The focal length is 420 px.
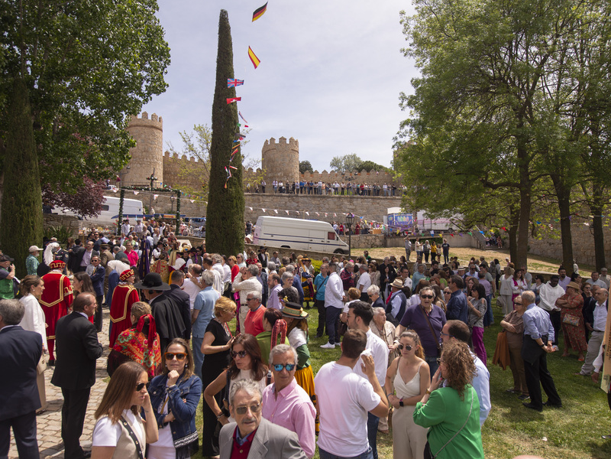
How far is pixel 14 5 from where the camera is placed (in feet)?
41.7

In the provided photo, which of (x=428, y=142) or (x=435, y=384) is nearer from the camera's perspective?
(x=435, y=384)

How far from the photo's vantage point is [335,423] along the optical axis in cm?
285

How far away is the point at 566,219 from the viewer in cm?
1336

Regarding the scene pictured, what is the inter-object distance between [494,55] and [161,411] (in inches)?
525

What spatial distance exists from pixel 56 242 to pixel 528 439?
36.4ft

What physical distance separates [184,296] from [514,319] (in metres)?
4.61

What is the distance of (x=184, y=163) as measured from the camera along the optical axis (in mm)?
42177

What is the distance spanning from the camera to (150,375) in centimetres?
408

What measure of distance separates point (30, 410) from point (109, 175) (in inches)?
523

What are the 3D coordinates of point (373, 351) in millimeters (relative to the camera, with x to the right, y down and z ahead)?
(639, 1153, 3960)

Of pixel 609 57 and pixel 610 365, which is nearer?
pixel 610 365

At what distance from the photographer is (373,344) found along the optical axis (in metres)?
3.99

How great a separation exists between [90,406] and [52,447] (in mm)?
1048

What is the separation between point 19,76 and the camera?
12488 millimetres

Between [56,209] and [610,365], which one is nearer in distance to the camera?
[610,365]

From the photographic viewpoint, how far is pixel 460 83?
41.3ft

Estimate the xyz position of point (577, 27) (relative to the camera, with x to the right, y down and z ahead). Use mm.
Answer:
(7975, -5907, 12431)

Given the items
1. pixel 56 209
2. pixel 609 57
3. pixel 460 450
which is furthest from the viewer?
pixel 56 209

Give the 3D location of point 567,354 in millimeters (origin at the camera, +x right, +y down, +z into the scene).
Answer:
(5362, 2556, 8533)

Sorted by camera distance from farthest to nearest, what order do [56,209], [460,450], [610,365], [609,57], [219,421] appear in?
[56,209], [609,57], [610,365], [219,421], [460,450]

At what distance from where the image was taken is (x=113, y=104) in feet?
47.7

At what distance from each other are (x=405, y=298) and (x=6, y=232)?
37.5 feet
